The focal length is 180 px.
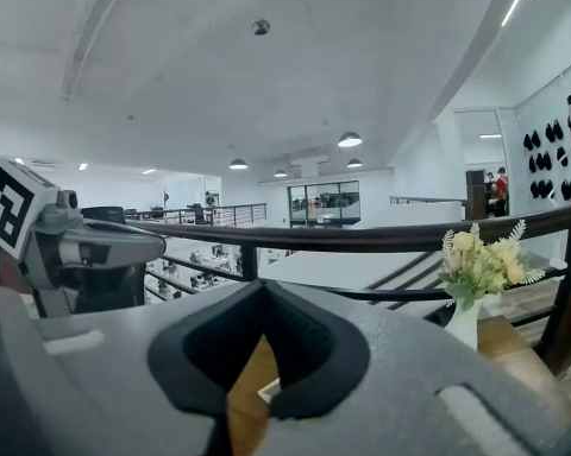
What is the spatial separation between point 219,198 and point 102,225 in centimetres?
609.2

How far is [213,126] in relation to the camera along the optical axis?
359.0 cm

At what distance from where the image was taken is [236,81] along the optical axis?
7.843ft

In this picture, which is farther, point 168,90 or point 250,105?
point 250,105

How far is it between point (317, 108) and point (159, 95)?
3.269 metres

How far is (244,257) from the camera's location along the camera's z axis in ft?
2.526

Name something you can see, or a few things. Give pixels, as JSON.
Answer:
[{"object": "case", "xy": [270, 388]}]

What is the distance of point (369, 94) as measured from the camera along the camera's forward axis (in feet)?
9.548

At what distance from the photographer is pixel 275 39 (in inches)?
66.41

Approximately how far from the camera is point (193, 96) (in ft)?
8.317

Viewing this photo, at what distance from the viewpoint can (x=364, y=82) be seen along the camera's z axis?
260.0cm

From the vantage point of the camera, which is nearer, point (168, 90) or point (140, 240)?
point (140, 240)

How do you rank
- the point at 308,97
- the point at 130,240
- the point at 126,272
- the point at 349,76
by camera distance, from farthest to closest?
1. the point at 308,97
2. the point at 349,76
3. the point at 126,272
4. the point at 130,240

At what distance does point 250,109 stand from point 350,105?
2.214 meters

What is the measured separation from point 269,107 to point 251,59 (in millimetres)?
1254

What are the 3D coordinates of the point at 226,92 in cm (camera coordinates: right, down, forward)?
(-105.4, -249.1, 259.6)

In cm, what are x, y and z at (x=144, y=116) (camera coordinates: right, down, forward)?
(-299.2, -228.0, 265.4)

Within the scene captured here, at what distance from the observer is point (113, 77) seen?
1.500 meters
